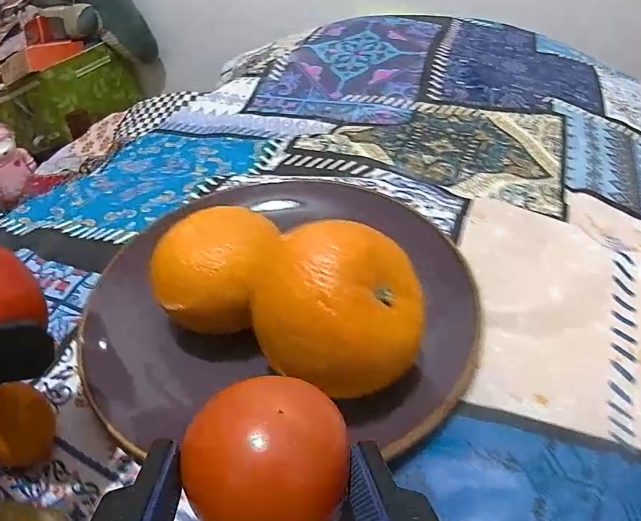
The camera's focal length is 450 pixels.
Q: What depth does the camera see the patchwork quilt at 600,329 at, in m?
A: 0.189 meters
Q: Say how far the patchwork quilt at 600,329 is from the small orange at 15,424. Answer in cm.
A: 26.9 centimeters
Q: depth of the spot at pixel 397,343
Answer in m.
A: 0.153 meters
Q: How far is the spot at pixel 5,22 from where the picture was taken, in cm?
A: 127.9 centimeters
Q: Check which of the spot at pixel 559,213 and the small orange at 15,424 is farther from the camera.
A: The spot at pixel 559,213
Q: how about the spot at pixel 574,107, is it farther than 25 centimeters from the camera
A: Yes
